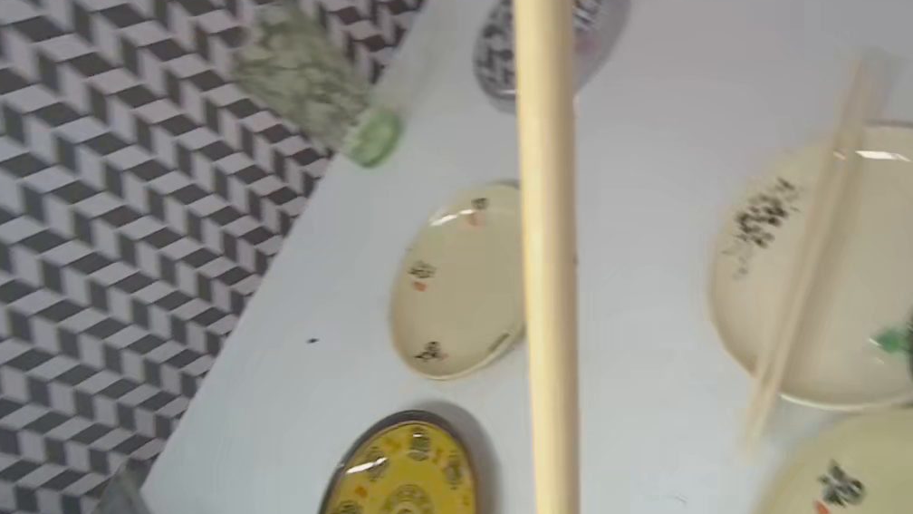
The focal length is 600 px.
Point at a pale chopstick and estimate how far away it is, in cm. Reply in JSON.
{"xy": [869, 86], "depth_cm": 37.4}
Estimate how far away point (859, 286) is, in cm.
32.8
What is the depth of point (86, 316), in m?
0.585
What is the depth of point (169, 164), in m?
0.586
